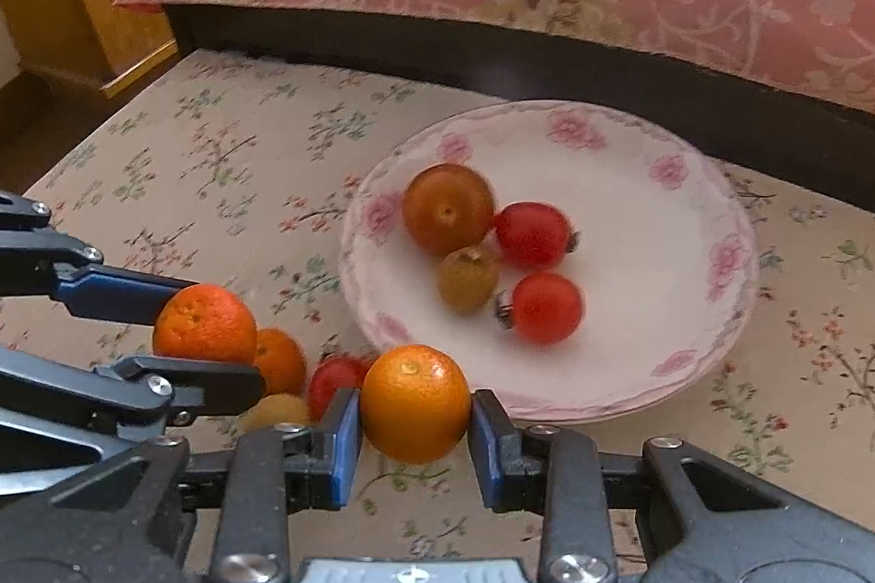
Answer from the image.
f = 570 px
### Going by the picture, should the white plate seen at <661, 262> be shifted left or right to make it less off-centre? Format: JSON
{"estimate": "left"}

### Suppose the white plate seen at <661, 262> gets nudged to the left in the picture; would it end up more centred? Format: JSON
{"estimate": "yes"}

